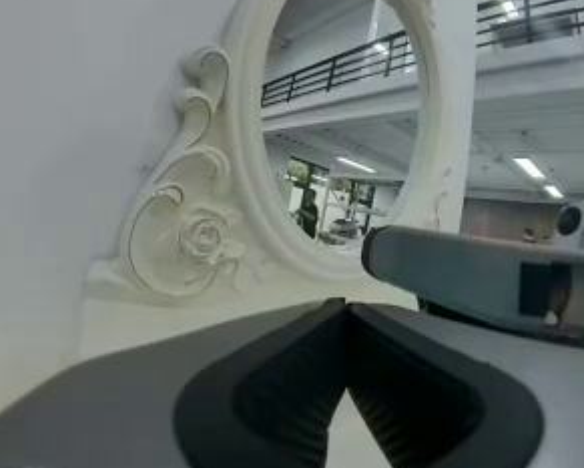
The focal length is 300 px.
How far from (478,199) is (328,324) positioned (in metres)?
6.883

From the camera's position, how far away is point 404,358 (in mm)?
82

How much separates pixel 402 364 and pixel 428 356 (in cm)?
1.1

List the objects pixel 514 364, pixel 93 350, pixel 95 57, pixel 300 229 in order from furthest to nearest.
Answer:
pixel 300 229, pixel 93 350, pixel 95 57, pixel 514 364

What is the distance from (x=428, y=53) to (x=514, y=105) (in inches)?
117.18

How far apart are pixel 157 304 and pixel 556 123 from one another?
449.0 cm

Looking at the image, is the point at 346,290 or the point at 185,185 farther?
the point at 346,290

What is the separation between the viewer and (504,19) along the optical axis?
2365 mm

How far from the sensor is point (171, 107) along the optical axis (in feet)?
1.198

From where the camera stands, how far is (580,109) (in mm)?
2280

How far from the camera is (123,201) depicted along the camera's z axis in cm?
35.9

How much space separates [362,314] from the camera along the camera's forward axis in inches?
4.10

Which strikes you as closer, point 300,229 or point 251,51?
point 251,51

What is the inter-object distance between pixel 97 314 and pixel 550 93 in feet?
10.896

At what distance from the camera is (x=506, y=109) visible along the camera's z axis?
2726 millimetres

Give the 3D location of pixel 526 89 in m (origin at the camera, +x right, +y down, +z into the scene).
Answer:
(2.200, -1.270, 2.078)

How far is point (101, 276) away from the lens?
0.333 metres

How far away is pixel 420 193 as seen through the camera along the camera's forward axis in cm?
63.4

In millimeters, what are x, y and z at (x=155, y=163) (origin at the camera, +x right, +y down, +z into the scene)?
(-176, -83, 370)

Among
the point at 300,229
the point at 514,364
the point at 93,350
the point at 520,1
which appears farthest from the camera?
the point at 520,1

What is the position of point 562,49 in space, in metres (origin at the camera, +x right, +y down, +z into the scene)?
(2.423, -1.545, 1.694)

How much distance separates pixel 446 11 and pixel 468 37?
0.157m

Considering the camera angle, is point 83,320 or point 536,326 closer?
point 536,326
